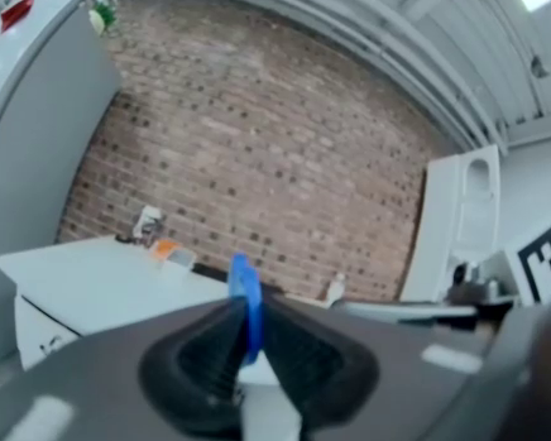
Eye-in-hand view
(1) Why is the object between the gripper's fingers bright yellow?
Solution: The object between the gripper's fingers is blue, not yellow.
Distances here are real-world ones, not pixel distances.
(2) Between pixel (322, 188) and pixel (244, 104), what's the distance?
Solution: 63.0 cm
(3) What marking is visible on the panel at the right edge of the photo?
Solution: A blocky black-and-white pattern
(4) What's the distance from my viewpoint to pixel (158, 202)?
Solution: 78.8 cm
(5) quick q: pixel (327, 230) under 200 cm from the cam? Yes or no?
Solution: yes
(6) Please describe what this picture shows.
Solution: A gripper with dark fingers and a blue object between them appears in front of white surfaces holding assorted items, in a room with a brick wall and a white ceiling.
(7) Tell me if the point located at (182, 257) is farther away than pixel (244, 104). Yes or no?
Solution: no
